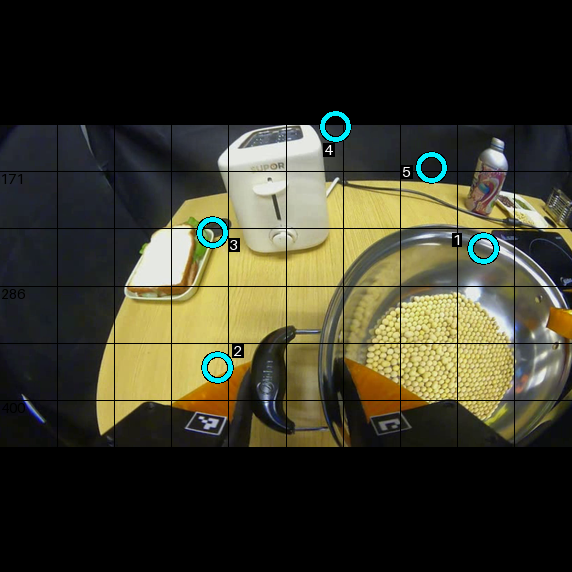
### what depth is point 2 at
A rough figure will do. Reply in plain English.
Depth: 0.21 metres.

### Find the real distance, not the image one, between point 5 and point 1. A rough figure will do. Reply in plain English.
About 0.47 metres.

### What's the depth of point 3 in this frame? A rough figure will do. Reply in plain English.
0.33 metres or so.

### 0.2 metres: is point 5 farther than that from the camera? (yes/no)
Yes

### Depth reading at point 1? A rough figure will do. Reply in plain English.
Depth: 0.16 metres.

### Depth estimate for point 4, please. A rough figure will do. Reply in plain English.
About 0.38 metres.

